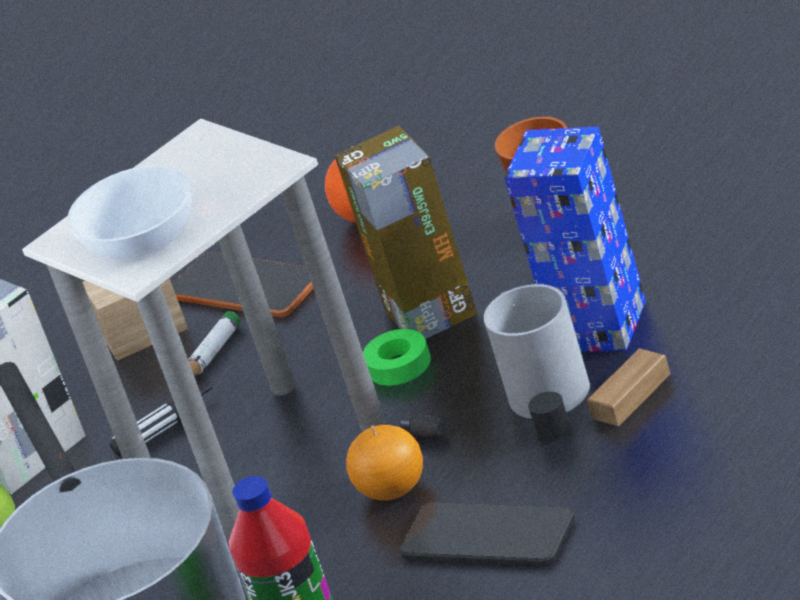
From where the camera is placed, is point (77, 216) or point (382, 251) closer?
point (77, 216)

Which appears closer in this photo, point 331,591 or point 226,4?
point 331,591

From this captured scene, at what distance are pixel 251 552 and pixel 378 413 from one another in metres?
0.332

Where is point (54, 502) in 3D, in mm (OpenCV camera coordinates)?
(-304, 178, 2895)

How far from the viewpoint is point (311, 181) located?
340.6cm

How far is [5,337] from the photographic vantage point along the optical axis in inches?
119.63

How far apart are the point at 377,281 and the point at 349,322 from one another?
7.60 inches

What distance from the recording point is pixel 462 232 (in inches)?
128.13

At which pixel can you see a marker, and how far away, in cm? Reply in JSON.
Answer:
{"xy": [213, 342], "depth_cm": 318.4}

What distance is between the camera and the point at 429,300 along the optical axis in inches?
122.20

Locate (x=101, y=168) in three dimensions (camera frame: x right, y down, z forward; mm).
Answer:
(-321, -141, 3539)

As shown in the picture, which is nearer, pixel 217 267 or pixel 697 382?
pixel 697 382

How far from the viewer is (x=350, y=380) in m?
2.990

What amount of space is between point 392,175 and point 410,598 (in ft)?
1.394

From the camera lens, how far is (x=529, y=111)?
134.07 inches

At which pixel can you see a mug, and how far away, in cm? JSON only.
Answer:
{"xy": [536, 346], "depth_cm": 292.7}

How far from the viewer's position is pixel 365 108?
11.471 ft

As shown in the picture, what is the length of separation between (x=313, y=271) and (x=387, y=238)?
0.151m

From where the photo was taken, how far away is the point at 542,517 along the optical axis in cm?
284.5
